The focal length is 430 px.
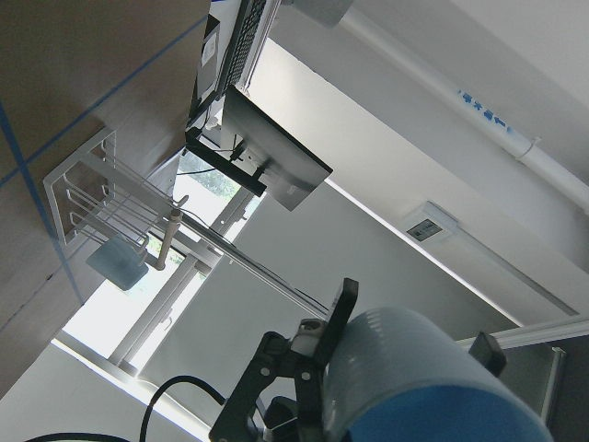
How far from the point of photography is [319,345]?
217 mm

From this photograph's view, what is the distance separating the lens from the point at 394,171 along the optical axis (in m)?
2.576

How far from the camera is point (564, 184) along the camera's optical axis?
2428mm

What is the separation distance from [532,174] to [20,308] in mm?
2627

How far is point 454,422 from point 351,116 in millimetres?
2319

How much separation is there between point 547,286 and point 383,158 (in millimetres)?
1331

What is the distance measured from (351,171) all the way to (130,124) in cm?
216.3

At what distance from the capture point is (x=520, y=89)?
8.293ft

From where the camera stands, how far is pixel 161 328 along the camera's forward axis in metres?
2.585

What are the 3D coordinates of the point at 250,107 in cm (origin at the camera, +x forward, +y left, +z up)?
(100.1, 10.3, 27.2)

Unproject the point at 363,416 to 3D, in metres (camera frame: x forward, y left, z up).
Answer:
(0.214, -0.035, -0.097)

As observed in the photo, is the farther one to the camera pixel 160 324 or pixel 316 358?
pixel 160 324

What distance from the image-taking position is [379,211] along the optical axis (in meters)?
2.962

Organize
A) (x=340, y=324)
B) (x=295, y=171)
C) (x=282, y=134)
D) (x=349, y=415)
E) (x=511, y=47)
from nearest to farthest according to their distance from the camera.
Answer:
(x=349, y=415) < (x=340, y=324) < (x=282, y=134) < (x=295, y=171) < (x=511, y=47)

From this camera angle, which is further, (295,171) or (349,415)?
(295,171)

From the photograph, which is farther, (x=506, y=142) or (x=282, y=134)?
(x=506, y=142)

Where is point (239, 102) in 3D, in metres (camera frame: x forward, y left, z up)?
(1.017, 0.131, 0.287)

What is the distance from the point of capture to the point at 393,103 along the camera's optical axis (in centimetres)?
238.7

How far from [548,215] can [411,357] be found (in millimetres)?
2715

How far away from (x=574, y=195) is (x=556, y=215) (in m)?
0.143

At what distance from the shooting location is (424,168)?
7.994 ft

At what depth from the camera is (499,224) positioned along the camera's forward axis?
247.2 cm

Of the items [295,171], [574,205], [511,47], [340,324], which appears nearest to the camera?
[340,324]
